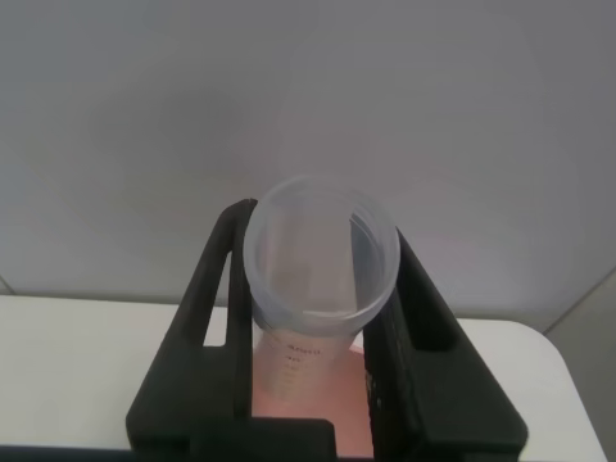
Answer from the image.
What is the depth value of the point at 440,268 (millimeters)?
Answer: 262
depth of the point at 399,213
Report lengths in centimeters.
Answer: 22.5
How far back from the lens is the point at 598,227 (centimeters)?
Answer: 23.8
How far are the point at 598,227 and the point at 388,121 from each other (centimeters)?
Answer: 14.1
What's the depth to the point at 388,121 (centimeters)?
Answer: 18.3
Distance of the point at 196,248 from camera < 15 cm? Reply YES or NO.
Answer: NO
